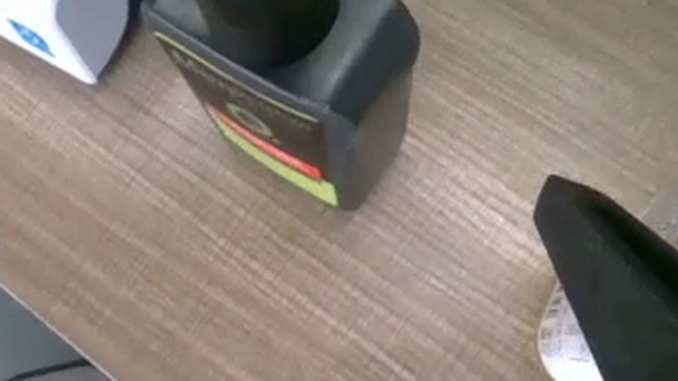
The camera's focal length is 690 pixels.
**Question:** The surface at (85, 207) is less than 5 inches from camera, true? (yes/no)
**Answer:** no

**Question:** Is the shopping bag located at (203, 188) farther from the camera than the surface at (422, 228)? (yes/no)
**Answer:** not in view

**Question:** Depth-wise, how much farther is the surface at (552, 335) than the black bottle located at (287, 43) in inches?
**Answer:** 2.5 inches

